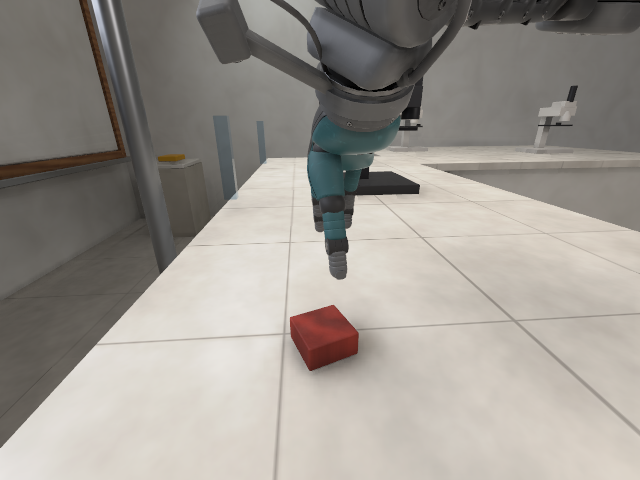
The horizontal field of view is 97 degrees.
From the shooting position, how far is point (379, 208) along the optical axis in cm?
87.8

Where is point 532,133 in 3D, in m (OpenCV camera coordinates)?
(2.668, -1.337, 3.550)

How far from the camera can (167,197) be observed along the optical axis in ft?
9.190

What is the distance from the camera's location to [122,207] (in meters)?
3.228

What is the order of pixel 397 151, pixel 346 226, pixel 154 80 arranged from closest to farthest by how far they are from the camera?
1. pixel 346 226
2. pixel 397 151
3. pixel 154 80

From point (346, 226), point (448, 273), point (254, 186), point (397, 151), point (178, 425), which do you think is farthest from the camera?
point (397, 151)

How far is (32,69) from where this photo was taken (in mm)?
2011

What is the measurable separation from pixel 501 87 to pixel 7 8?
4.440 m

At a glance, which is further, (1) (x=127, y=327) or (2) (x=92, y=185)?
(2) (x=92, y=185)

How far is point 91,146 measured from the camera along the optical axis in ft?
8.394

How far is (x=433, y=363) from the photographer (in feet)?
1.003

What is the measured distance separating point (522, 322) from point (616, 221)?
2743 millimetres

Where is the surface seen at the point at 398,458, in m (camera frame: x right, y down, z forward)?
(0.061, 0.169, 0.219)

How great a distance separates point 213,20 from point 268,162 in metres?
1.972

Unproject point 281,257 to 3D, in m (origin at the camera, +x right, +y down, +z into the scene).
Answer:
(-0.076, 0.034, 0.556)

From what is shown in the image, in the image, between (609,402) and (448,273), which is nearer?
(609,402)

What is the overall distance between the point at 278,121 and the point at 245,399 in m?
3.405

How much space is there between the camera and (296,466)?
214mm

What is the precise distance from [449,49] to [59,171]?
3.867 m

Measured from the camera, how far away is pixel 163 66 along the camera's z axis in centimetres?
300.1

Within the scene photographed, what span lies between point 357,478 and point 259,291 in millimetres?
281

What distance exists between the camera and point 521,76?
3.295 metres

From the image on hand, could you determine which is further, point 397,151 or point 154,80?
point 154,80
